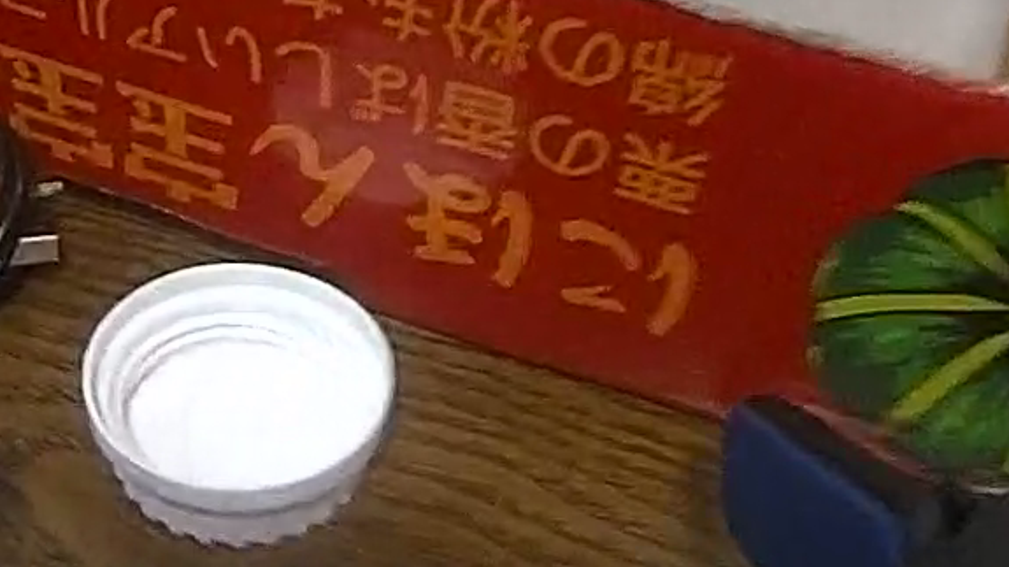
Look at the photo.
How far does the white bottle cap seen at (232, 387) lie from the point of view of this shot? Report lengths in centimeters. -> 17.3 cm
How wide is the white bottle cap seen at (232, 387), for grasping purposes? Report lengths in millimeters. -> 41 mm
